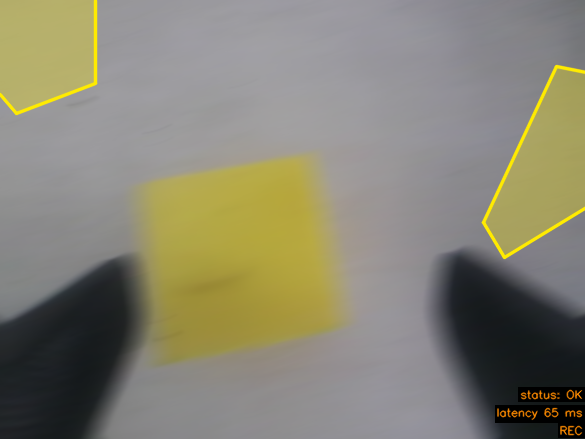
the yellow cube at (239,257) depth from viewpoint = 15 cm.
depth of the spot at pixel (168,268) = 15 cm.
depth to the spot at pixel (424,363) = 20 cm.
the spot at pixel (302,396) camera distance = 19 cm.
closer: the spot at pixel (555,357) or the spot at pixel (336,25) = The spot at pixel (555,357).
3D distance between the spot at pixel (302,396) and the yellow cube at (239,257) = 8 cm.
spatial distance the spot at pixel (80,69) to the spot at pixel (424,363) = 22 cm.
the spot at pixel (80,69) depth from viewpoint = 23 cm.
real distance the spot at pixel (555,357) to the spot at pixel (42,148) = 23 cm.
